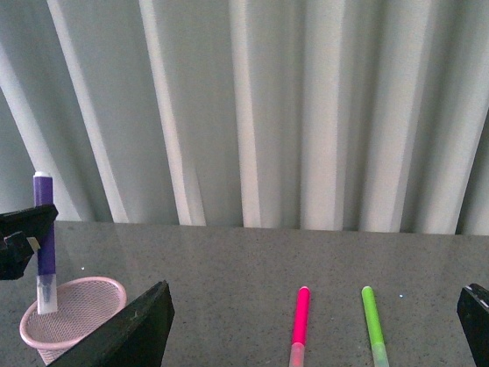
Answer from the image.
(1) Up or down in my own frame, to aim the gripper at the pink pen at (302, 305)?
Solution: down
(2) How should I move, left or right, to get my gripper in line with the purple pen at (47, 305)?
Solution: left
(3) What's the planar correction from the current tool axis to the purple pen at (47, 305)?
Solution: left 235 millimetres and down 174 millimetres
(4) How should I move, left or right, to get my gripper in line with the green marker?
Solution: right
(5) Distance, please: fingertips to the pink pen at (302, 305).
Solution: 370 millimetres
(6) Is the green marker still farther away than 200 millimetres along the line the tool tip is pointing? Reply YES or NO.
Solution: YES
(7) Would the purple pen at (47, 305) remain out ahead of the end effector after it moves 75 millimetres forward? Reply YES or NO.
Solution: YES
